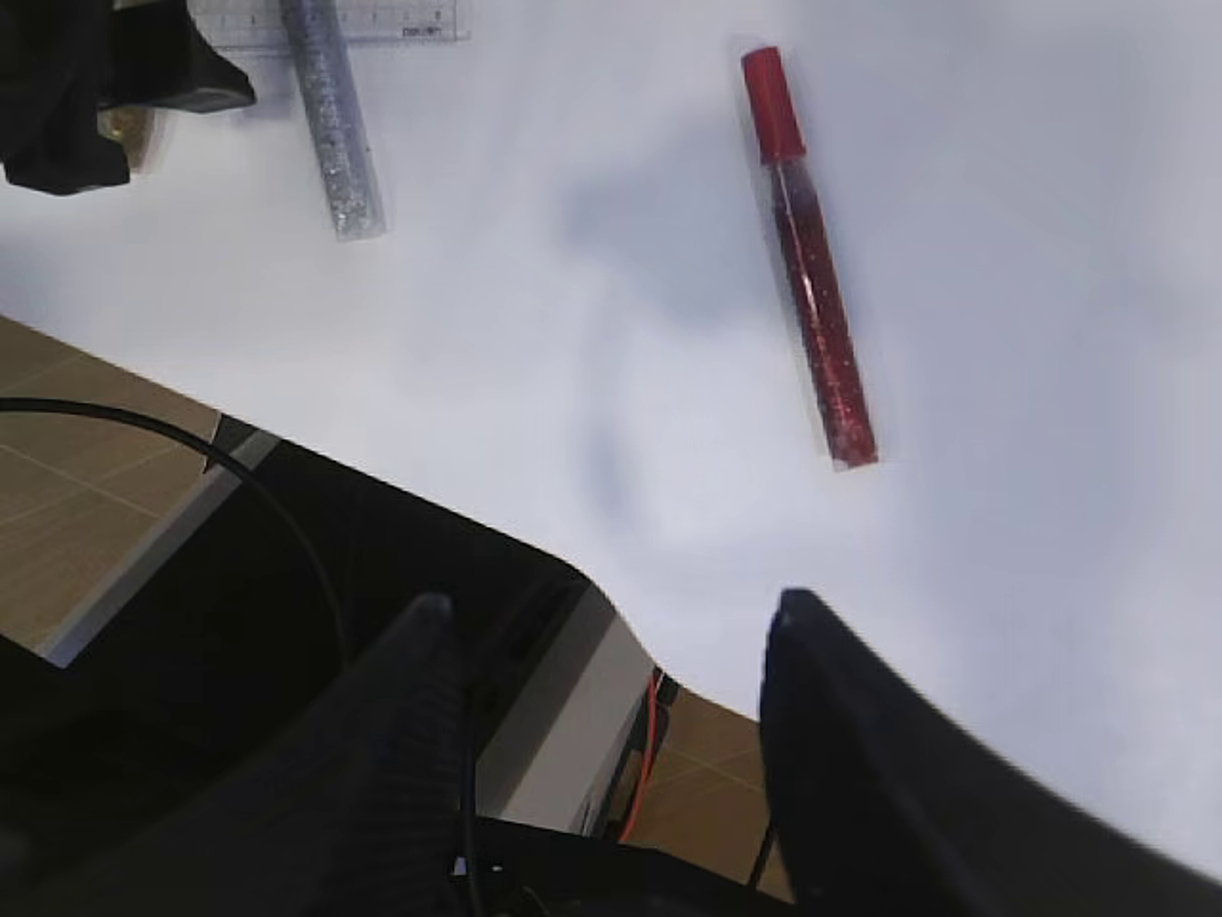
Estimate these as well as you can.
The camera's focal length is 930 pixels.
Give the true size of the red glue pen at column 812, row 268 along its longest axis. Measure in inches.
5.1 in.

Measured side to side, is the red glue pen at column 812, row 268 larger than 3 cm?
No.

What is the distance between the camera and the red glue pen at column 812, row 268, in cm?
28.6 cm.

